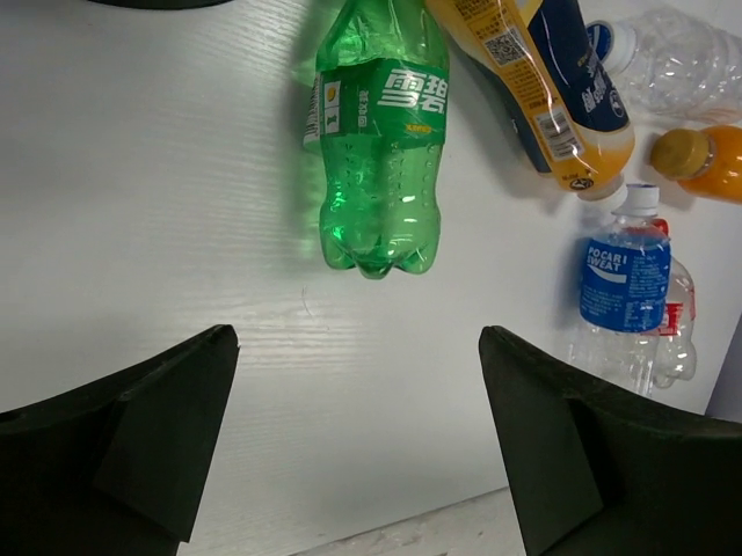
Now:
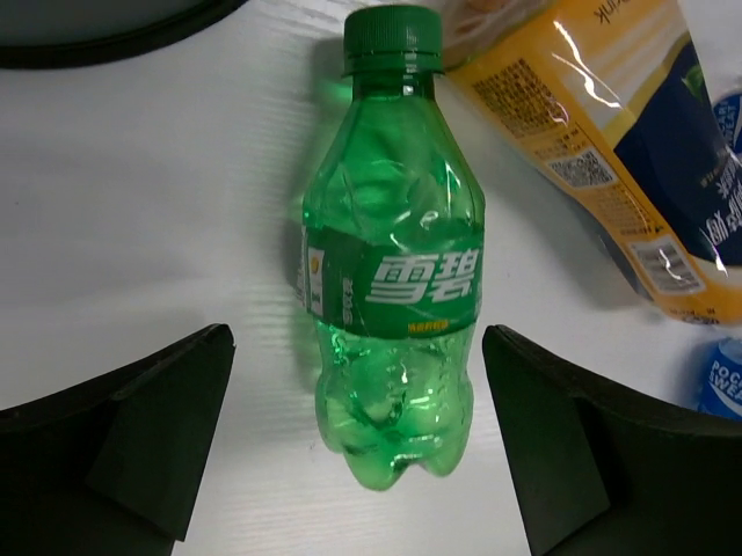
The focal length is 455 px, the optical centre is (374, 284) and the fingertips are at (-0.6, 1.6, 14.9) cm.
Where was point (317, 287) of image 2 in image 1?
[333, 110]
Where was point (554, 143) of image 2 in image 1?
[490, 21]
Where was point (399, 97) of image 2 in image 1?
out of view
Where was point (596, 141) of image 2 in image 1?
[517, 19]
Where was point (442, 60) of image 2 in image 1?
out of view
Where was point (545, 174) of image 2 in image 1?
[480, 58]
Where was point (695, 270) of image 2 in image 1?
[577, 135]
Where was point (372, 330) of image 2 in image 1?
[381, 128]
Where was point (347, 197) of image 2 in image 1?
[359, 34]
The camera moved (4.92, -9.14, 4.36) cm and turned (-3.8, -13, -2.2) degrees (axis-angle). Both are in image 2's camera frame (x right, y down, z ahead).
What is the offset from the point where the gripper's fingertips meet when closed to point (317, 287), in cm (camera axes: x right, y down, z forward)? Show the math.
Match in image 1: (333, 110)
Lens distortion: small
With the camera's turn undone = (333, 110) rotated by (3.8, 13, 2.2) degrees = (445, 73)
Shift in y = 73 − 287 = -214 px
Pixels from centre = 73 − 284 = -211 px
Depth = (focal length × move down − pixels from centre × move ahead) / shift = (455 × (-9.14) − (-211) × 4.36) / (-214) = (-4158.7 − (-919.96)) / (-214) = -3238.74 / (-214) = 15.1 cm
Right of the camera = (x − centre x) × depth / focal length = (317 − 374) × 15.1 / 455 = -1.9 cm
Down from the camera = (y − centre y) × depth / focal length = (287 − 284) × 15.1 / 455 = 0.1 cm
From the fingertips = (right, down, depth) − fingertips = (-1.9, 0.1, 15.1) − (-0.6, 1.6, 14.9) = (-1.3, -1.5, 0.2) cm
Between the fingers? maybe
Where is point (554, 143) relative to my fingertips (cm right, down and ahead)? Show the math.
Match in image 1: (490, 21)
Lens distortion: small
With the camera's turn undone = (490, 21) rotated by (3.8, 13, 2.2) degrees = (630, -42)
Shift in y = -42 − 143 = -185 px
Pixels from centre = -42 − 284 = -326 px
Depth = (focal length × move down − pixels from centre × move ahead) / shift = (455 × (-9.14) − (-326) × 4.36) / (-185) = (-4158.7 − (-1421.36)) / (-185) = -2737.34 / (-185) = 14.8 cm
Right of the camera = (x − centre x) × depth / focal length = (554 − 374) × 14.8 / 455 = 5.9 cm
Down from the camera = (y − centre y) × depth / focal length = (143 − 284) × 14.8 / 455 = -4.6 cm
From the fingertips = (right, down, depth) − fingertips = (5.9, -4.6, 14.8) − (-0.6, 1.6, 14.9) = (6.5, -6.2, -0.1) cm
Between the fingers? no
